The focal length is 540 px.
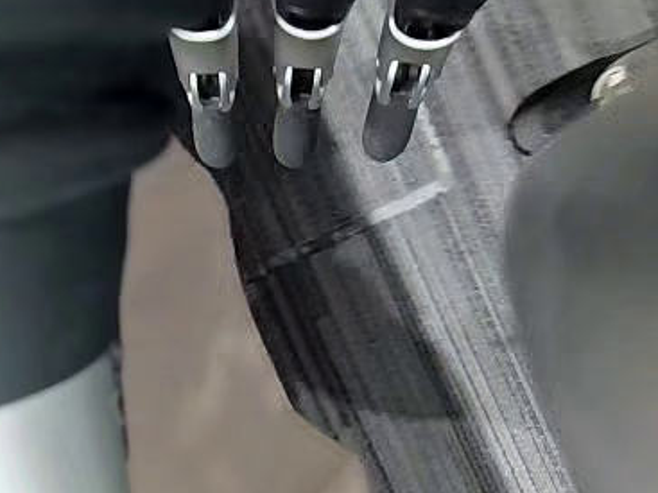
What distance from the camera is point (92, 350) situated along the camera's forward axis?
0.09 m

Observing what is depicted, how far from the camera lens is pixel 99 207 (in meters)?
0.07

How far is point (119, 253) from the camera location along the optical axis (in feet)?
0.29

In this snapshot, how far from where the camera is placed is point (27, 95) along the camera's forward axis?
5.4cm

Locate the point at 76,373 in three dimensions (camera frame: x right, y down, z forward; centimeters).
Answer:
(-3.9, 2.0, 7.8)

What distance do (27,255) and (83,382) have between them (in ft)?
0.10

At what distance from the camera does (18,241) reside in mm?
59

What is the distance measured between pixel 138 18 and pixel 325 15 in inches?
3.67

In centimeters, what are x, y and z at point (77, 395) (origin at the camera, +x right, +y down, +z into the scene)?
(-4.0, 2.4, 8.1)

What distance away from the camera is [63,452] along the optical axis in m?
0.08

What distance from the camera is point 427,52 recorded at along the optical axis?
14.8 centimetres

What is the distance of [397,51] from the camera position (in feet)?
0.48

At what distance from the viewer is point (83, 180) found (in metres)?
0.06

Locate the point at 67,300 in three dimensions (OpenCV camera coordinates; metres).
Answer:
(-0.034, 0.007, 0.067)
